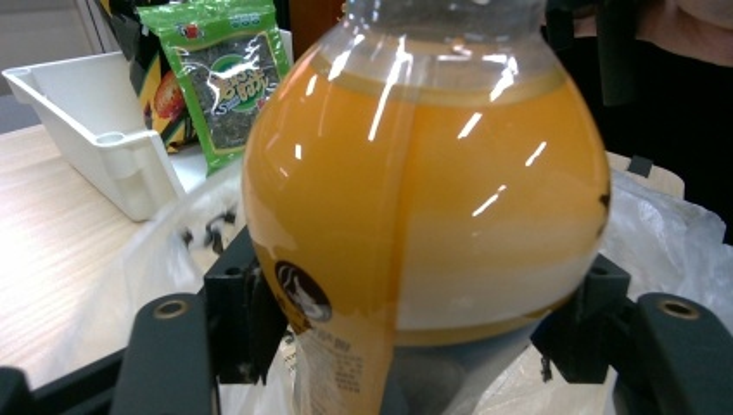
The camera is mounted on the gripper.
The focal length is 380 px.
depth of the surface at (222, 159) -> About 33.8 cm
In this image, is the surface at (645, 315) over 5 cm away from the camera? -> Yes
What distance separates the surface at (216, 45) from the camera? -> About 32.8 cm
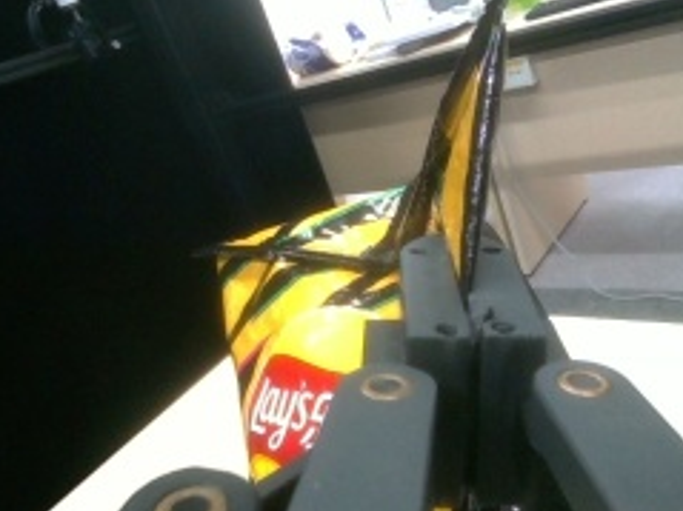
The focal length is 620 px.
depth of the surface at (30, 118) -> About 134.5 cm
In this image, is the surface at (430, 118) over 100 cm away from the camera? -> Yes
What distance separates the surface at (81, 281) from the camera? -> About 140.7 cm
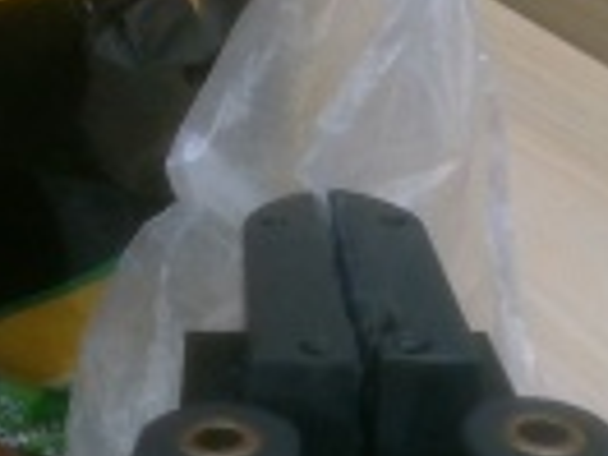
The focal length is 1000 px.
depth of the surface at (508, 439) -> About 7.2 cm
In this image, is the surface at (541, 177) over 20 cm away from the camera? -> Yes
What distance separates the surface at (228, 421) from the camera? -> About 7.3 cm
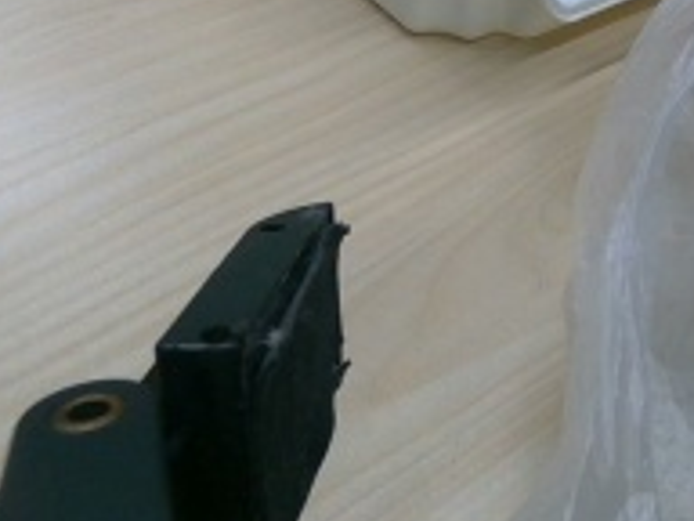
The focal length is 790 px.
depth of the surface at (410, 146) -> About 25.0 cm
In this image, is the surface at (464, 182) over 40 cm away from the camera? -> No
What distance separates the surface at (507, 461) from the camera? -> About 18.0 cm
